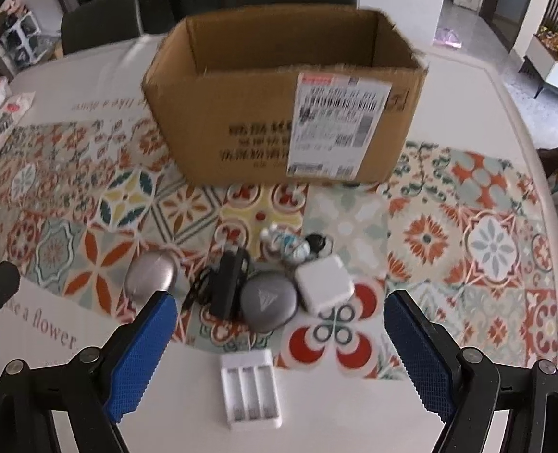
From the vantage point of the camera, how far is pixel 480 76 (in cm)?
42.3

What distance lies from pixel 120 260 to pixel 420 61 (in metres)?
0.366

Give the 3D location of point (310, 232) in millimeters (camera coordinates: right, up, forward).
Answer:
(33, -6, 308)

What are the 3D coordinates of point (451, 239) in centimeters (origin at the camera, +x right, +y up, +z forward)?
(19.1, -1.6, 29.0)

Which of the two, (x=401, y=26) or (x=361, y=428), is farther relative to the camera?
(x=401, y=26)

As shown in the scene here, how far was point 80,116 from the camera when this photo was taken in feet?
1.457

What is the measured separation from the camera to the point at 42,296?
0.291 meters

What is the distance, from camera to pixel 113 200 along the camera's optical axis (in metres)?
0.347

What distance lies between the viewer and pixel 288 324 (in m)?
0.268

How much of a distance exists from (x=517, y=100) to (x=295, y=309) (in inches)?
87.32

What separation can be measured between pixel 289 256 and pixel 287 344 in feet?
0.271

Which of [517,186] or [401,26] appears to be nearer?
[517,186]

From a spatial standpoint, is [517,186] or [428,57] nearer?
[517,186]

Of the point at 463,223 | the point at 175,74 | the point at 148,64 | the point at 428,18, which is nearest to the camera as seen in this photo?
the point at 175,74

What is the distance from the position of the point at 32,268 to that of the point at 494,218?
2.029ft

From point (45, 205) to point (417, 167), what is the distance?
0.537 metres

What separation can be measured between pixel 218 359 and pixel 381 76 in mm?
282

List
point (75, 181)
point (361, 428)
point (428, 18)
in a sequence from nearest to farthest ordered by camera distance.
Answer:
point (361, 428)
point (75, 181)
point (428, 18)

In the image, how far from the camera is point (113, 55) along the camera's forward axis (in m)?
0.543

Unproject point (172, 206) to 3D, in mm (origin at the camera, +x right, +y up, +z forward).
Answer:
(-125, 23, 334)

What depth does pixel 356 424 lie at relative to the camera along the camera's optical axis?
0.722ft

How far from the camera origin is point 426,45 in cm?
47.0

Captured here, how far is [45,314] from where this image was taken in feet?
0.918
